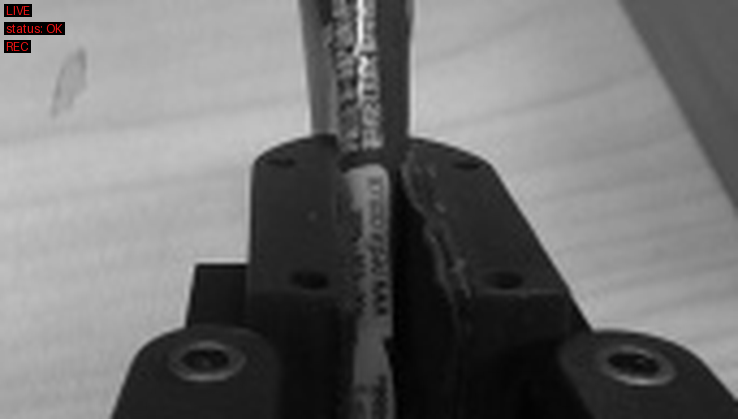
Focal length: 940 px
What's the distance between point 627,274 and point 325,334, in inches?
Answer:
Approximately 4.5 inches
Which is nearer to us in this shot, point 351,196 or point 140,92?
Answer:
Point 351,196
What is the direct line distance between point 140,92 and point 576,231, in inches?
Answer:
Approximately 3.6 inches
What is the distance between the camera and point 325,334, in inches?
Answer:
Approximately 3.1 inches
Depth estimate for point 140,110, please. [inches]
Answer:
Approximately 7.3 inches
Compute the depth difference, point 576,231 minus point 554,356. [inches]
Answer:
Approximately 4.2 inches
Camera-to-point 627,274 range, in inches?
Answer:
Approximately 7.1 inches
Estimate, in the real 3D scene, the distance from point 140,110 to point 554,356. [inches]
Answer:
Approximately 5.1 inches
